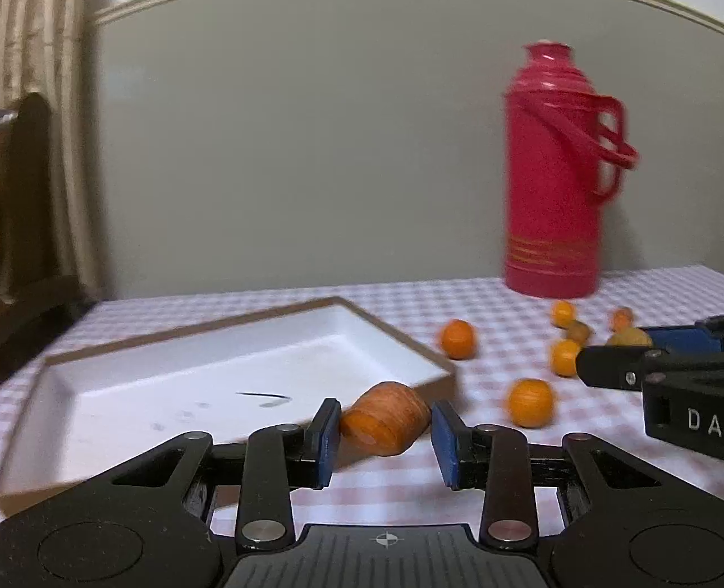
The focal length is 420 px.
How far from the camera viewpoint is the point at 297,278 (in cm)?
69.7

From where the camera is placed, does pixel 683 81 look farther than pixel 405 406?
Yes

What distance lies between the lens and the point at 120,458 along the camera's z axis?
0.862ft

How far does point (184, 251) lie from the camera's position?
2.250 ft

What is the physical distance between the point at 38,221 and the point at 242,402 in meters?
0.56

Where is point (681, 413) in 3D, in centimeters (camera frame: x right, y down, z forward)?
(9.8, 3.6, 9.8)

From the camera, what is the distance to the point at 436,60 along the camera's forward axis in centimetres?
59.0

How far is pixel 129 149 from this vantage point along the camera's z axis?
63.3cm

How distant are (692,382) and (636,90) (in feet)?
2.44

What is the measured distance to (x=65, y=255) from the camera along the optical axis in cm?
62.2

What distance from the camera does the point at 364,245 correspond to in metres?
0.68

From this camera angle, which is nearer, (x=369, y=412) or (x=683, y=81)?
(x=369, y=412)

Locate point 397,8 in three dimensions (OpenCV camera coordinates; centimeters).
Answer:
(5.0, -46.5, 56.4)

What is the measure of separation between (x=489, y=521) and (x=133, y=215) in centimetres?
76.6

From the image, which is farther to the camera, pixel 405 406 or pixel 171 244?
pixel 171 244

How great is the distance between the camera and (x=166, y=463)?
85mm

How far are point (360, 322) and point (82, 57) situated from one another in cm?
74.1

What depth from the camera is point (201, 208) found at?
26.16 inches

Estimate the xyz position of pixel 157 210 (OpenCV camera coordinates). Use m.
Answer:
(-0.359, -0.147, 0.665)

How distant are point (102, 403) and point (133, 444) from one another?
8.9 cm

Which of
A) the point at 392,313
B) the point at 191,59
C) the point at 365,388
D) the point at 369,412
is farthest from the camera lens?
the point at 191,59

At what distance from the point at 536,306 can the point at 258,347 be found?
0.35 metres

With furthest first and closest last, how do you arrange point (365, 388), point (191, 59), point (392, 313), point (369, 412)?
point (191, 59) > point (392, 313) > point (365, 388) > point (369, 412)
